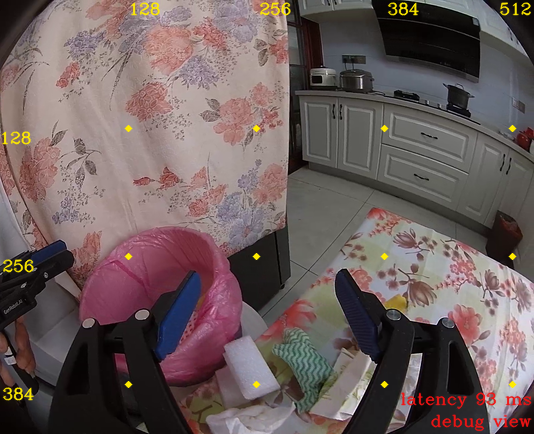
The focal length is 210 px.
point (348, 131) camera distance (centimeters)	146.1
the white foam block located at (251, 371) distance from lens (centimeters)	13.3
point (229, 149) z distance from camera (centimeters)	44.6
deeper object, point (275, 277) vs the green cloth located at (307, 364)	point (275, 277)
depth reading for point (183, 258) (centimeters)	33.9
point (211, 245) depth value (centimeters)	26.4
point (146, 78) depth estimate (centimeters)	23.8
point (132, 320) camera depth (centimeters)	6.4
